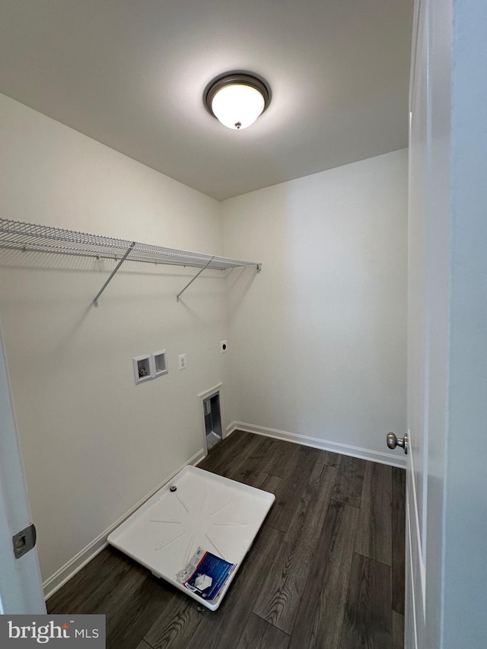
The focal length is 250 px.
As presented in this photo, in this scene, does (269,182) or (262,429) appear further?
(262,429)

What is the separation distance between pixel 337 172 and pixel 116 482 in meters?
2.93

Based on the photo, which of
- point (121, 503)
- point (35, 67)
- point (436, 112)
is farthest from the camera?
point (121, 503)

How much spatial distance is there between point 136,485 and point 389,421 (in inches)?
81.9

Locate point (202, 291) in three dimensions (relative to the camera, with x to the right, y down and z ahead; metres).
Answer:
(-0.41, -0.32, 2.42)

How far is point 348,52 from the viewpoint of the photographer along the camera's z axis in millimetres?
1105

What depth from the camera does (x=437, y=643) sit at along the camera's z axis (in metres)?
0.28

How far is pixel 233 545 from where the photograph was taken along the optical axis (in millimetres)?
1469

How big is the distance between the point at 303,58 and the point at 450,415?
61.8 inches

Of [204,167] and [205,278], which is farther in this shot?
[205,278]

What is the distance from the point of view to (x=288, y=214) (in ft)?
7.66

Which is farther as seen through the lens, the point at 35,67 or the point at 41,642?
the point at 35,67

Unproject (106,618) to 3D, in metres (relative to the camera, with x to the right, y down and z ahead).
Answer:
(-0.66, 1.42, 1.19)

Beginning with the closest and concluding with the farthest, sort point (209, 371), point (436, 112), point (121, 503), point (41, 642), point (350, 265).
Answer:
1. point (436, 112)
2. point (41, 642)
3. point (121, 503)
4. point (350, 265)
5. point (209, 371)

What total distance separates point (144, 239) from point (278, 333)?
1.49 m

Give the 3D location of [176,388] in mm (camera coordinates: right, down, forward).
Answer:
(-576, 553, 2125)

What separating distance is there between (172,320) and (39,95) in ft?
4.76

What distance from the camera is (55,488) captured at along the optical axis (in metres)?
1.34

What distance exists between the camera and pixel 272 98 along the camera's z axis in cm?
132

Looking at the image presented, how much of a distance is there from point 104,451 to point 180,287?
4.34 ft

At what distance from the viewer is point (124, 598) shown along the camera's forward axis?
1.27m

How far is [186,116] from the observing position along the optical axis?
1.39m

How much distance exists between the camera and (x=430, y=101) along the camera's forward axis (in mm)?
383
